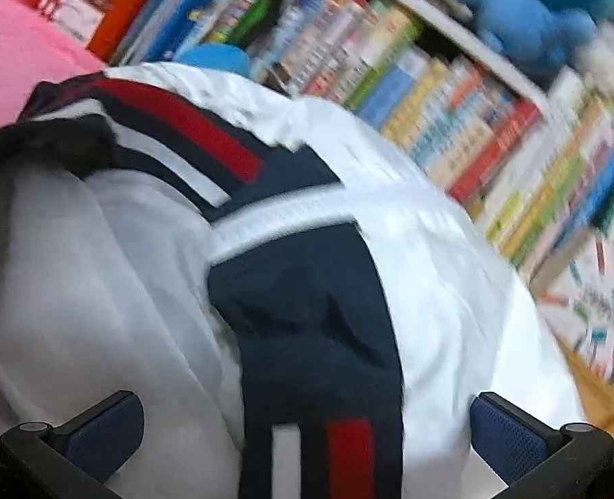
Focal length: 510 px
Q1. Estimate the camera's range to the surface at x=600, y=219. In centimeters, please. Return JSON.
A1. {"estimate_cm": 46.0}

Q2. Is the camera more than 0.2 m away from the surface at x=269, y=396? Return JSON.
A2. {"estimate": false}

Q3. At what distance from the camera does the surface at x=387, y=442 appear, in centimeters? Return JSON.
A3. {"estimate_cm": 13.5}

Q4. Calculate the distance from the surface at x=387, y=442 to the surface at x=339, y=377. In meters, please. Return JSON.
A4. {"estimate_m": 0.023}

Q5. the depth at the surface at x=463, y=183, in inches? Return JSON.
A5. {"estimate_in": 17.3}

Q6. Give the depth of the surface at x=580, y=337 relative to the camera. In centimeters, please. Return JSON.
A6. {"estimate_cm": 42.1}

